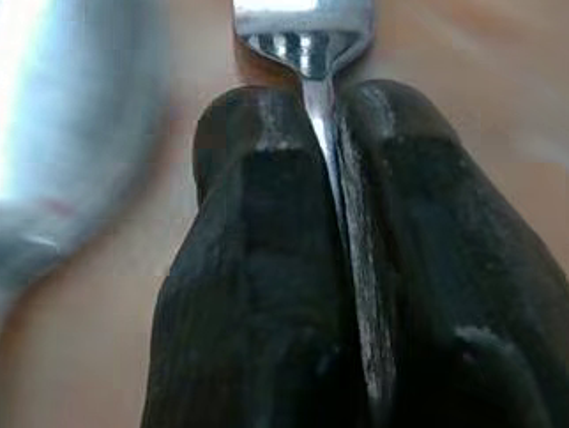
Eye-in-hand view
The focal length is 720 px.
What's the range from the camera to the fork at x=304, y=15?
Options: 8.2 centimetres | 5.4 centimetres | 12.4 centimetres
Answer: 12.4 centimetres
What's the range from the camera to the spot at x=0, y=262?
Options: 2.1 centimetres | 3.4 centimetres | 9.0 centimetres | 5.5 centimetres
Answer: 9.0 centimetres
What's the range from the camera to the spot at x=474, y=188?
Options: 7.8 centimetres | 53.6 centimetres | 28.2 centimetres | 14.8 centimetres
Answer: 7.8 centimetres
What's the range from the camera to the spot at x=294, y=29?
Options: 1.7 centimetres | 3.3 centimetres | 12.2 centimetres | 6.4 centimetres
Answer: 12.2 centimetres
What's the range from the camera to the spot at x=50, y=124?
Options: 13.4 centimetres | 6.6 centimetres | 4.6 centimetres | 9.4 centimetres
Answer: 9.4 centimetres
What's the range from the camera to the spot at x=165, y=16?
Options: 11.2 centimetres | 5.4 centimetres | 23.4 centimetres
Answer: 11.2 centimetres
